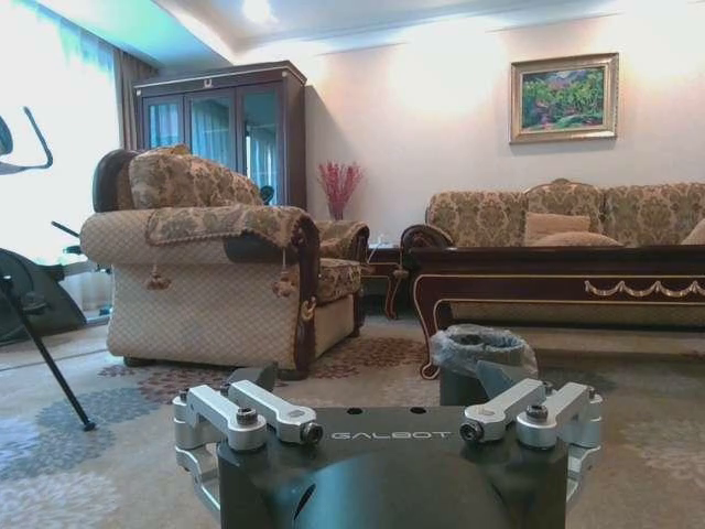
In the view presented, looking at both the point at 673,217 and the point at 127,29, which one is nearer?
the point at 673,217

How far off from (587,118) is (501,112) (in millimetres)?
643

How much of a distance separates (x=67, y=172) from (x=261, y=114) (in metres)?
1.617

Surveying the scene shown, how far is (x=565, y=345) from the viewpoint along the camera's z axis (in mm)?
2194

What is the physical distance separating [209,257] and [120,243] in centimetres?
37.2

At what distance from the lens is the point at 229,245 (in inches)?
60.30

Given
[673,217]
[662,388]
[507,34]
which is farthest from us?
[507,34]

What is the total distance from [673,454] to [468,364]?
54.0cm

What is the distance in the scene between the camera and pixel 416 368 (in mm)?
1811

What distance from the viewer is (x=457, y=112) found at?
11.811 ft

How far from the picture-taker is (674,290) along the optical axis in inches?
56.59

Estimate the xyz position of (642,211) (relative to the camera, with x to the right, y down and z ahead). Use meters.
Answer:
(2.000, -0.410, 2.979)

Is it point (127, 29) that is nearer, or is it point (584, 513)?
point (584, 513)

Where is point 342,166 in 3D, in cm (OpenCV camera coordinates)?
(-10.4, -91.8, 386.0)

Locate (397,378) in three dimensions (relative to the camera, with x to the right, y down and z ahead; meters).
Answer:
(0.169, 0.422, 1.694)

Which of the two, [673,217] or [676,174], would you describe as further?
[676,174]

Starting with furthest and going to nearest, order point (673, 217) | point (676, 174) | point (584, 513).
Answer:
1. point (676, 174)
2. point (673, 217)
3. point (584, 513)

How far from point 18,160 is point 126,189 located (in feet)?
4.610

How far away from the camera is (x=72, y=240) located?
136.35 inches

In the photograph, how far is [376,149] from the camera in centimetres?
378.9

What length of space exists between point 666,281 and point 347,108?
3.028 m

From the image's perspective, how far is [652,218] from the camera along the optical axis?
295.4 centimetres

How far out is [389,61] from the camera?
3.732 meters
